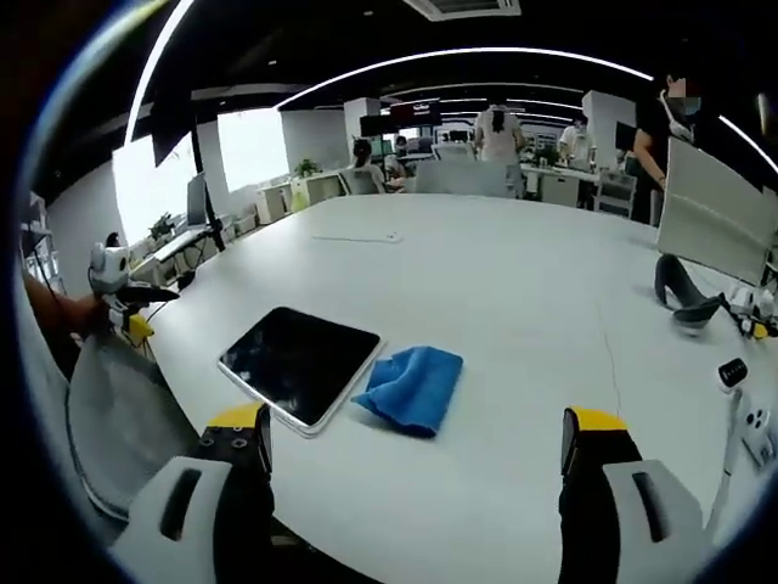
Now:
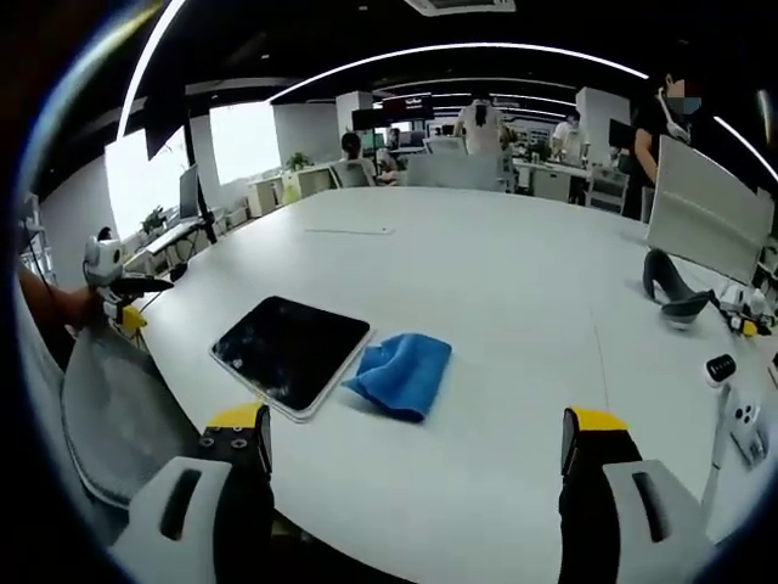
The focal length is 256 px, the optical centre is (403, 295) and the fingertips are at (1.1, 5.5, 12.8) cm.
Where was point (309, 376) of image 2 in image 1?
[318, 389]
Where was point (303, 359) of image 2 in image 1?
[312, 371]
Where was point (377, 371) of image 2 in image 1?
[388, 387]
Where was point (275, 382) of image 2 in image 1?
[283, 394]
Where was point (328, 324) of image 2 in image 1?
[338, 336]
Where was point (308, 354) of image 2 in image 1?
[317, 367]
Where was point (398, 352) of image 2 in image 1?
[408, 366]
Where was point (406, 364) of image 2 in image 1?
[416, 378]
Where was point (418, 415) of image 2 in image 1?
[429, 431]
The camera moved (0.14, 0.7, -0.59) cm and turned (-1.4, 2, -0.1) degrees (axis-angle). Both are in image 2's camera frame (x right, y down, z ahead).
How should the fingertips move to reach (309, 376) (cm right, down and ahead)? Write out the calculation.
In image 1: (318, 389)
Lens distortion: small
Corrected for the turn = (318, 389) rotated by (1.4, -2, 0.1) degrees = (309, 383)
Parallax in y = 383 - 376 = 7 px, too small to triangulate
Depth by eye: about 27.6 cm
Right of the camera: about -11.1 cm
Down from the camera: about 9.5 cm
From the fingertips = (right, down, depth) - fingertips = (-11.1, 9.5, 27.6) - (1.1, 5.5, 12.8) = (-12.2, 4.0, 14.8) cm
Between the fingers? no
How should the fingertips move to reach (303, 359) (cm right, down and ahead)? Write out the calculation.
In image 1: (312, 371)
Lens distortion: small
Corrected for the turn = (312, 371) rotated by (1.4, -2, 0.1) degrees = (302, 365)
Parallax in y = 365 - 359 = 6 px, too small to triangulate
Depth by eye: about 29.8 cm
Right of the camera: about -12.6 cm
Down from the camera: about 8.0 cm
From the fingertips = (right, down, depth) - fingertips = (-12.6, 8.0, 29.8) - (1.1, 5.5, 12.8) = (-13.7, 2.5, 17.0) cm
Between the fingers? no
